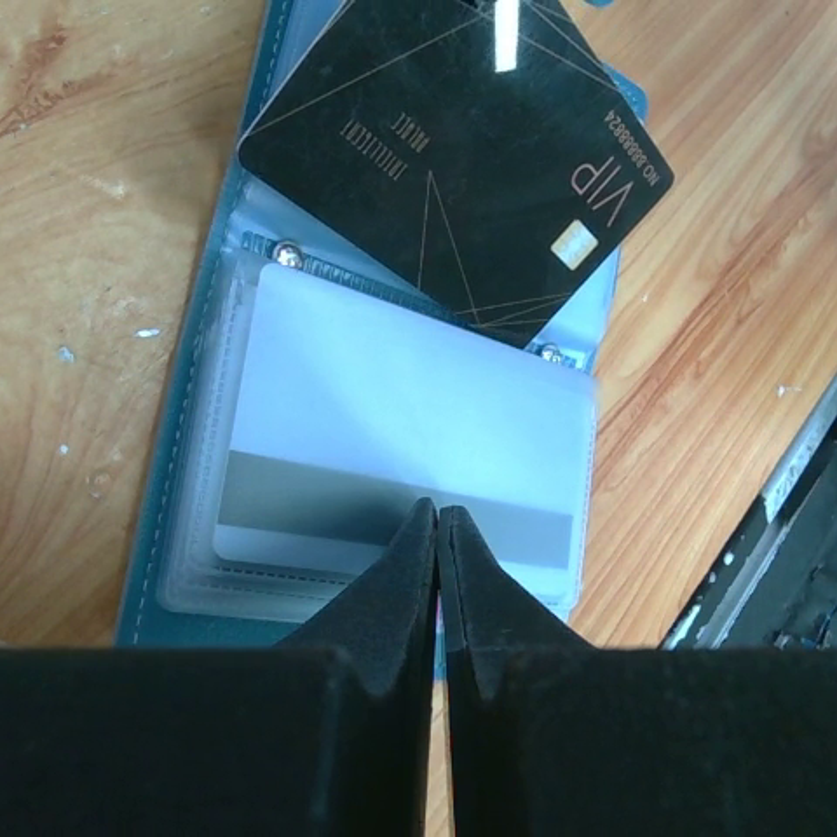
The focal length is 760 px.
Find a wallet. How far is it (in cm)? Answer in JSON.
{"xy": [347, 408], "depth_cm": 14.1}
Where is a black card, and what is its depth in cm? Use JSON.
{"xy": [450, 138], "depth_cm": 13.9}
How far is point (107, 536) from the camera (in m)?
0.134
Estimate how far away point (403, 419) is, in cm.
14.8
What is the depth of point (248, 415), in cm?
12.9
